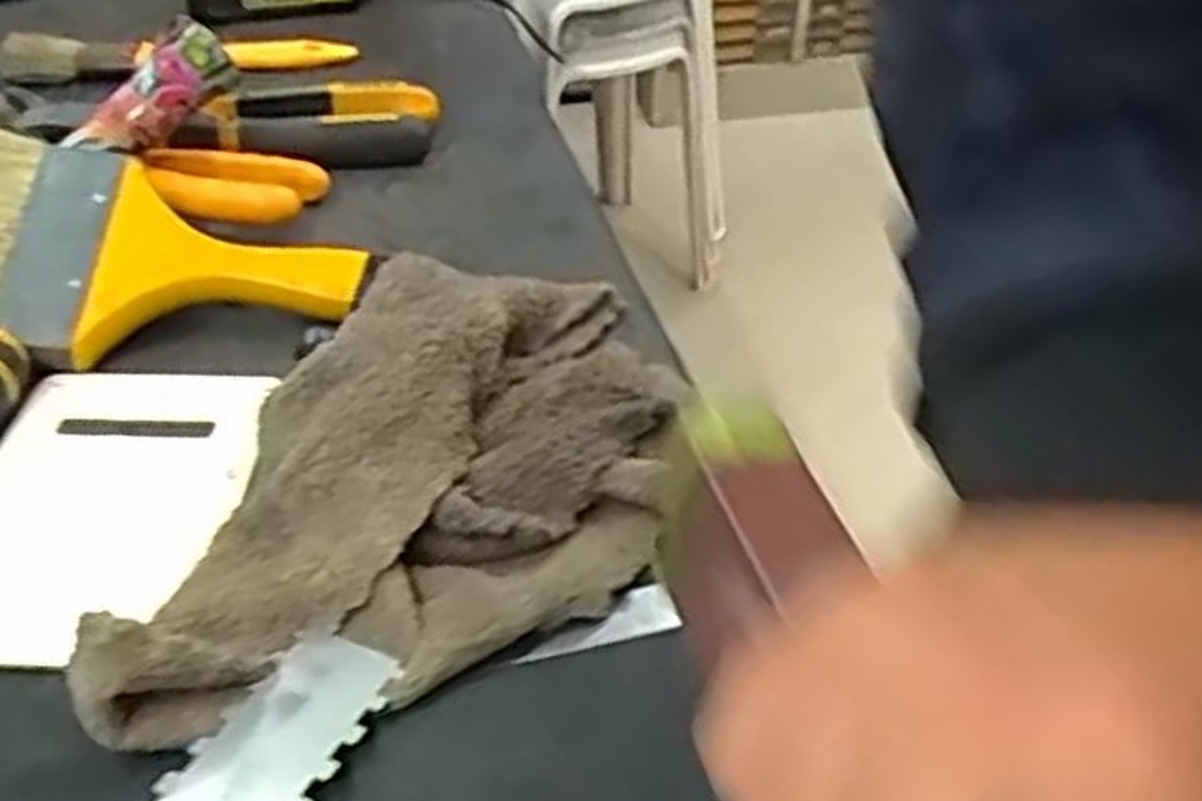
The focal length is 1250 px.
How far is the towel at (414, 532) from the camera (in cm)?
39.0
